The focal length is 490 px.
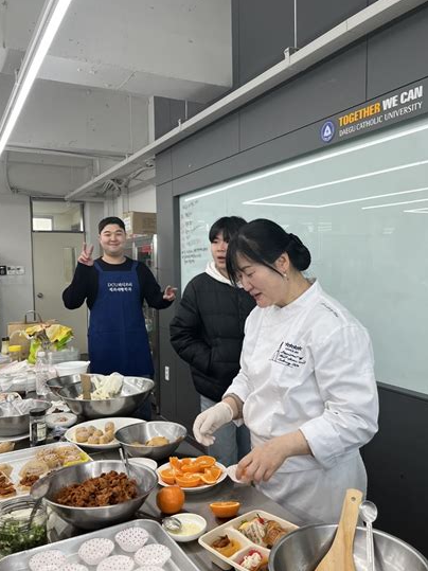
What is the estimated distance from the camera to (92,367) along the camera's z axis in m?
3.54

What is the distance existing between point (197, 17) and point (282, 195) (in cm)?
163

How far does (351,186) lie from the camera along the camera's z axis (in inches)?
107

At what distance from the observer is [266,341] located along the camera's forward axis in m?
1.81

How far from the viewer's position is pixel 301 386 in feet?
5.35

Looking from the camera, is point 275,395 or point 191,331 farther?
point 191,331

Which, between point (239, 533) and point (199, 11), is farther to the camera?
point (199, 11)

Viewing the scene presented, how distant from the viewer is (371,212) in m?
2.59

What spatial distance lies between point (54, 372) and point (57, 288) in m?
6.67

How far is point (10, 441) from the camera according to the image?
6.37ft

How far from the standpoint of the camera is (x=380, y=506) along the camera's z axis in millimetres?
2549

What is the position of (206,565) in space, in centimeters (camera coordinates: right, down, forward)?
(-2, 67, 116)

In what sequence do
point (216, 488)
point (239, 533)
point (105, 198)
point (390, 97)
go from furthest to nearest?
point (105, 198)
point (390, 97)
point (216, 488)
point (239, 533)

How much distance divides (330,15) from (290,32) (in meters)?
0.42

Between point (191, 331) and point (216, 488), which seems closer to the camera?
point (216, 488)

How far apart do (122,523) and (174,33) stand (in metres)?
3.50

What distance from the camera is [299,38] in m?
3.08

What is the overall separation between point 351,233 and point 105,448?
5.71ft

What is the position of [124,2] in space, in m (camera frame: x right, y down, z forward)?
(-0.63, -2.00, 3.52)

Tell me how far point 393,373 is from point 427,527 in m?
0.74

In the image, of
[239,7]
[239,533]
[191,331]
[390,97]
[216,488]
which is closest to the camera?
[239,533]

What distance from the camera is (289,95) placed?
3.09 meters

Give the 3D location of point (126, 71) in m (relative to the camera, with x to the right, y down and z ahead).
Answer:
(-0.63, -1.55, 3.59)
